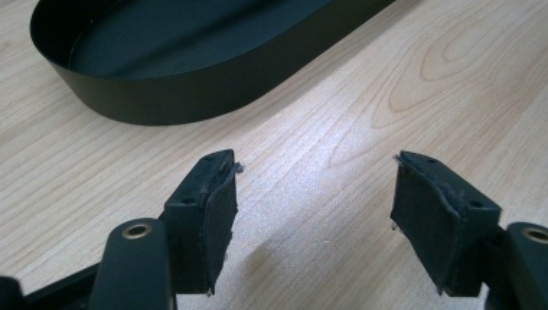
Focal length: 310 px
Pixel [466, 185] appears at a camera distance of 0.073 m.
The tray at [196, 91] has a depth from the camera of 0.143 m.
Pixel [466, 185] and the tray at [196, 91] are 0.113 m apart.
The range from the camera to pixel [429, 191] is 0.077 m.
